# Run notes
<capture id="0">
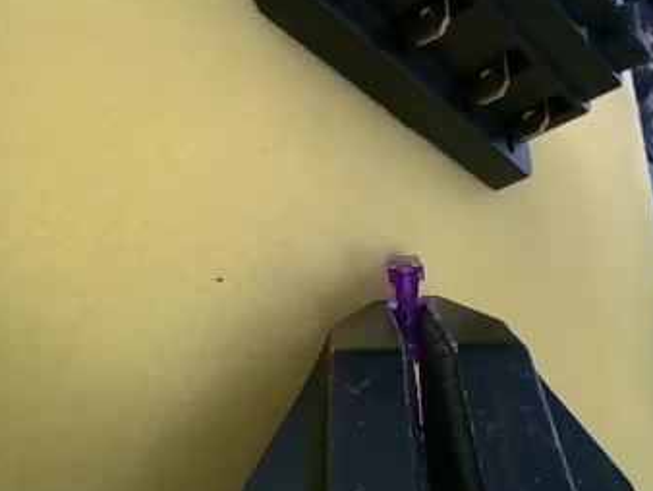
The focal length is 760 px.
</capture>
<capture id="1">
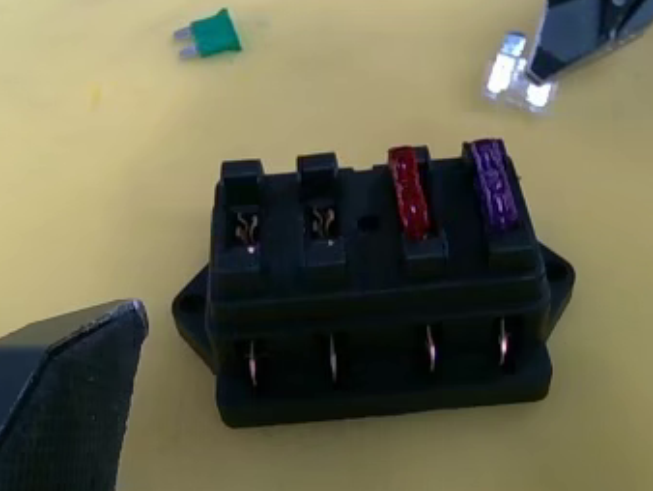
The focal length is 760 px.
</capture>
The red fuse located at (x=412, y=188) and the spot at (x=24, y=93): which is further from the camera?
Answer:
the spot at (x=24, y=93)
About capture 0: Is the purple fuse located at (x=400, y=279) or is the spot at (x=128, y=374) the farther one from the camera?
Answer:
the purple fuse located at (x=400, y=279)
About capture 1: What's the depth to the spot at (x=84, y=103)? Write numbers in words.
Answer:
eight inches
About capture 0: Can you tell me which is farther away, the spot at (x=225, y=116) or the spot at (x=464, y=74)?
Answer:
the spot at (x=464, y=74)
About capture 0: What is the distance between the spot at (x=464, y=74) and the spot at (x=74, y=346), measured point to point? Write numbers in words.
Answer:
three inches
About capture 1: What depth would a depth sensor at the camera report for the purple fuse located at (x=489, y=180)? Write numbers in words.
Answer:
five inches
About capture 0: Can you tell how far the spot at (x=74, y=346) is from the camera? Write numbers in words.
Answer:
three inches
